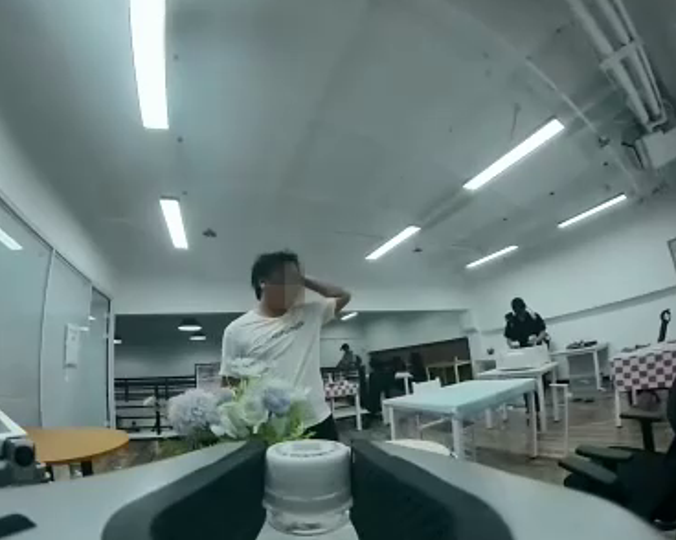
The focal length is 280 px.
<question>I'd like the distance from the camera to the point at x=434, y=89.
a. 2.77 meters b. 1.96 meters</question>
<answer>a.</answer>
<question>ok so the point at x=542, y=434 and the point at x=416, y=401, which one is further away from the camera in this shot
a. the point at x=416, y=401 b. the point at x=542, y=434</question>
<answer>b.</answer>
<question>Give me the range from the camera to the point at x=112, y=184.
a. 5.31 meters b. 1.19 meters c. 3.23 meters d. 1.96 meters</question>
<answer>c.</answer>
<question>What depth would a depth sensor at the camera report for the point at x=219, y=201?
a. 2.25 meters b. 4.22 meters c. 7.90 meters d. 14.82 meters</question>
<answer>b.</answer>
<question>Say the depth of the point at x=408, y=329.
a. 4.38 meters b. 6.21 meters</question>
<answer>b.</answer>
